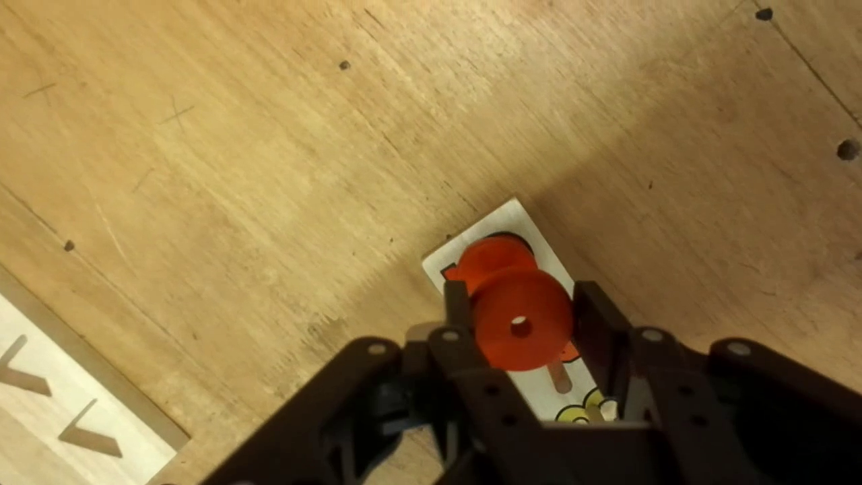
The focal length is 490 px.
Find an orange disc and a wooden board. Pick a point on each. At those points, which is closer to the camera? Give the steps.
Orange disc: pixel (522, 302), depth ≈ 15.9 cm
Wooden board: pixel (82, 422), depth ≈ 26.0 cm
Comparison: 15.9 < 26.0
Answer: orange disc
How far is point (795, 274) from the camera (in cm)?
22.8
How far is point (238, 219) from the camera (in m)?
0.24
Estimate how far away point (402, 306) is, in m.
0.25
